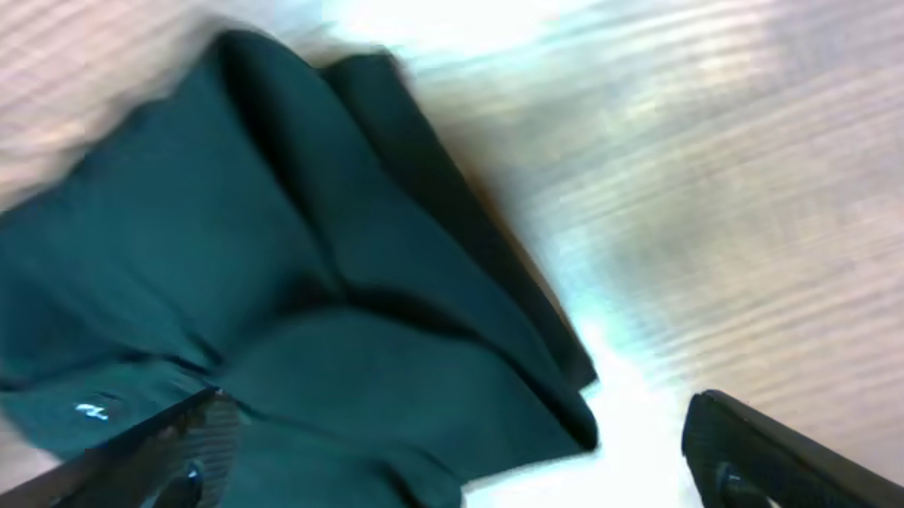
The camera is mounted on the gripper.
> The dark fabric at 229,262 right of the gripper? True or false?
false
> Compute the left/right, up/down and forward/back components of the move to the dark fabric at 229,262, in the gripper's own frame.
100 mm left / 24 mm down / 111 mm forward
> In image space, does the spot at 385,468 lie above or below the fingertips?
below
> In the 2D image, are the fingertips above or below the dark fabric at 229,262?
below
